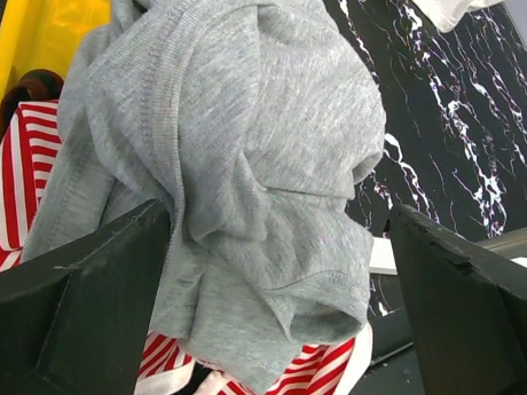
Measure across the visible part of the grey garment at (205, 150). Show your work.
Actual size ≈ 12.7 cm
Edges: (62, 96), (344, 203)
Size in pixels = √((344 - 62)² + (203 - 96)²) = 302 px
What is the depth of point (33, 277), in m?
0.081
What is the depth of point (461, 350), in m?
0.093
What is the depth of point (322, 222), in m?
0.185
